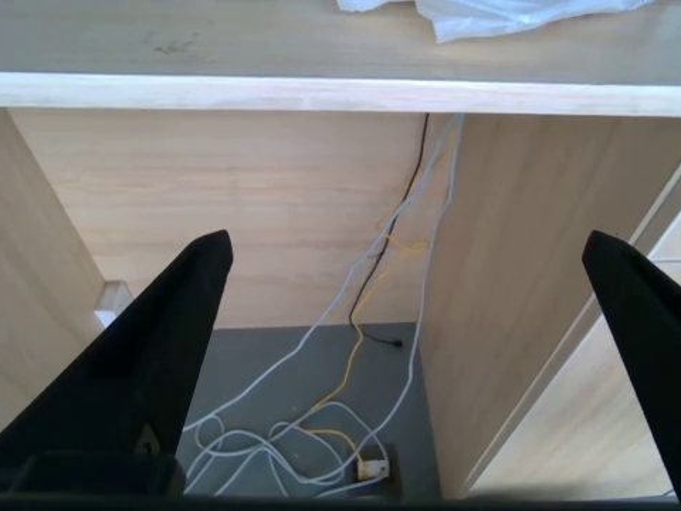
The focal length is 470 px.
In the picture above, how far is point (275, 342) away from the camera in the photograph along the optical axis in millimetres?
1309

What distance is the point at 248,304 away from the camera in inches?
50.00

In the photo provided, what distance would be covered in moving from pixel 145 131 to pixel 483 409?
0.782 meters

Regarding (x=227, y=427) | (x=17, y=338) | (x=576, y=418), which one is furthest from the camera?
(x=227, y=427)

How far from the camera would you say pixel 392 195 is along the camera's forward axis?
100.1 centimetres

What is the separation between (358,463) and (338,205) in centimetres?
60.6

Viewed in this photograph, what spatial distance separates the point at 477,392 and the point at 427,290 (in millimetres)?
386

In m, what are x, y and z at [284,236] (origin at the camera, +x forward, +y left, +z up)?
(1.089, 0.123, 0.042)

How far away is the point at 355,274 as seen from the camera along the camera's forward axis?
3.888 feet

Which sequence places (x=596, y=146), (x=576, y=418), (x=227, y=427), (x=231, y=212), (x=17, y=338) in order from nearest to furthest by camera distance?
(x=596, y=146), (x=576, y=418), (x=17, y=338), (x=231, y=212), (x=227, y=427)

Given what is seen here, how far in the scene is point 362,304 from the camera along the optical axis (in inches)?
50.17

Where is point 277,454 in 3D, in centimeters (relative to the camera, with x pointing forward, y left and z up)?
(112.6, 14.6, -47.6)

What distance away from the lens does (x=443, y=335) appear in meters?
1.038

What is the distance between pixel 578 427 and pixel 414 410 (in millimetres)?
568

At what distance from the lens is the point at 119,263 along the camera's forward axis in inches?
45.07

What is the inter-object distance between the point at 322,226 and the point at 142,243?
408 mm

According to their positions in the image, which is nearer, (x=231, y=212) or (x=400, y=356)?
(x=231, y=212)

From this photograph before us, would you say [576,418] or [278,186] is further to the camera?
[278,186]

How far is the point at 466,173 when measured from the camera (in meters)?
0.847

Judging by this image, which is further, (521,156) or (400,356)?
(400,356)

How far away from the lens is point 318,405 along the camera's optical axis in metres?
1.196

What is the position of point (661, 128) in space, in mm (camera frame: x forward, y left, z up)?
(367, -265, 105)

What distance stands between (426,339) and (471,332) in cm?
36.8
